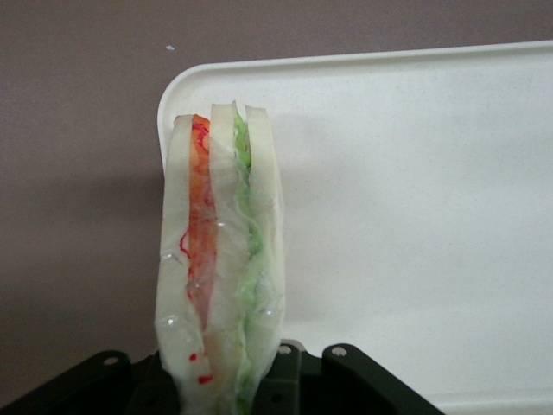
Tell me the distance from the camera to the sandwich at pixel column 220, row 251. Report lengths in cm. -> 10.6cm.
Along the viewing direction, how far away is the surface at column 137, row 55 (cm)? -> 21.5cm.
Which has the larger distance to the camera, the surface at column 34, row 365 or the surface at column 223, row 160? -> The surface at column 34, row 365.
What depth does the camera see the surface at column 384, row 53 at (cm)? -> 21.0cm.
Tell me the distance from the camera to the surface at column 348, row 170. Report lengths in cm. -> 22.4cm.
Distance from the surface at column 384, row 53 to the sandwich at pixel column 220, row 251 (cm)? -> 17.5cm.
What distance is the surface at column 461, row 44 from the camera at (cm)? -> 21.3cm.
